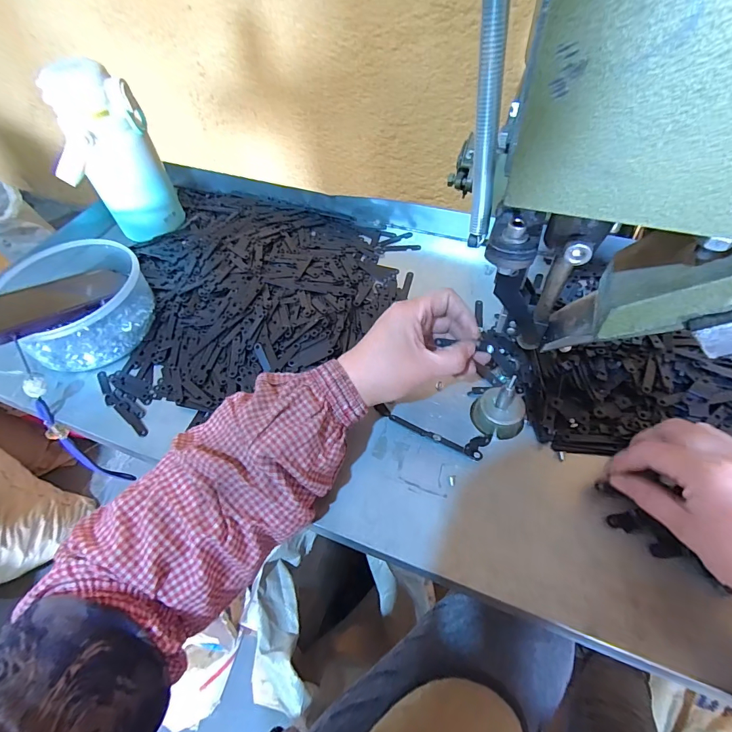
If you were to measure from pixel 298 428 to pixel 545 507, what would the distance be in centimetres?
21.1

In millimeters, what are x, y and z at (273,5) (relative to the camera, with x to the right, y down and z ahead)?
(-249, -966, 1049)

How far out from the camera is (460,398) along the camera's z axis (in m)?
0.385

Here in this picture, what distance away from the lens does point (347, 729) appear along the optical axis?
387 mm

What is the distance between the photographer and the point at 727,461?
23.7cm

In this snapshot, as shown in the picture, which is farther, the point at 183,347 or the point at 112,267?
the point at 112,267

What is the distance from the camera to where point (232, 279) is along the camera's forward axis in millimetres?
471

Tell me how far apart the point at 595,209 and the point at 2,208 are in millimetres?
2268

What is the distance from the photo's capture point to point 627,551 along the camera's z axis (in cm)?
29.5

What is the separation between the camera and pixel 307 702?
530 millimetres

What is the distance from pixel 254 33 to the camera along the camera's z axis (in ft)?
3.666

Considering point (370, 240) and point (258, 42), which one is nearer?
point (370, 240)

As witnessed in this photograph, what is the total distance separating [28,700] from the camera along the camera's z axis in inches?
7.43

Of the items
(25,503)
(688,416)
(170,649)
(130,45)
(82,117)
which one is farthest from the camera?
(130,45)

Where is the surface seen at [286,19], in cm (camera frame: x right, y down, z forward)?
(-21.4, -93.8, 105.9)

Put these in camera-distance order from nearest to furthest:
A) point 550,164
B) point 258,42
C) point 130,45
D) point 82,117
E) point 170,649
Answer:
point 550,164, point 170,649, point 82,117, point 258,42, point 130,45

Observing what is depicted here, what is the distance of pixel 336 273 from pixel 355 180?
3.247 ft

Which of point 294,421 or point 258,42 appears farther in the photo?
point 258,42

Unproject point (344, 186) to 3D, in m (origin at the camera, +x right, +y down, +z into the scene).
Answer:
(-0.074, -0.624, 1.361)

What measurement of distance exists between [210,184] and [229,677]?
106.3 cm

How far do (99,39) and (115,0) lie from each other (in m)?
0.165

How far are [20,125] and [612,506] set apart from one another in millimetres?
2961

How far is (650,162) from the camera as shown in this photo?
0.465ft
